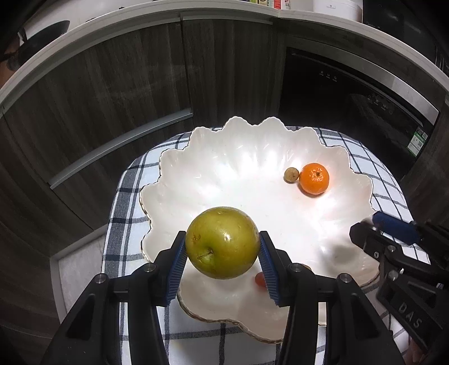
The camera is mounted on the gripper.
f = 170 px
Q: Is the green apple too wide to go between the gripper's fingers at their full opening of 0.9 inches?
A: yes
Q: Can you tell whether the long grey bar handle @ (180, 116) is farther from the camera or closer to it than the green apple?
A: farther
Q: Which way in the image, up or down, should the robot move the green apple to put it at the long grey bar handle?
A: up
